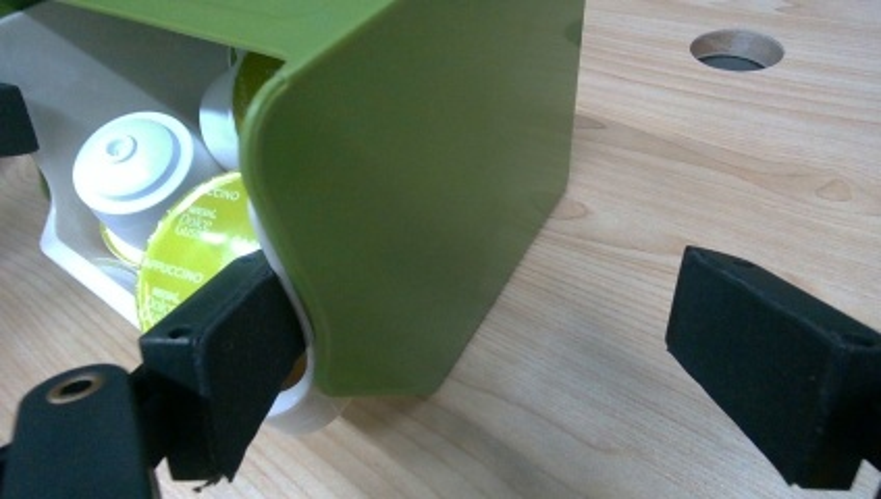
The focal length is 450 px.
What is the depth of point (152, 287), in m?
0.098
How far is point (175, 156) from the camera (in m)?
0.143
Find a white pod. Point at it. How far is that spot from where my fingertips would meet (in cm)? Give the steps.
Where the fingertips would meet: pixel (475, 275), depth ≈ 11.2 cm
White pod: pixel (144, 161), depth ≈ 14.1 cm
Forward = object depth - fingertip depth = 14.1 - 11.2 = 2.9 cm
Right of the fingertips ≈ -10.2 cm
Down from the fingertips ≈ -3.4 cm
Distance = √(forward² + right² + down²) = √(2.9² + (-10.2)² + (-3.4)²) = 11.1 cm
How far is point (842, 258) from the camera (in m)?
0.176
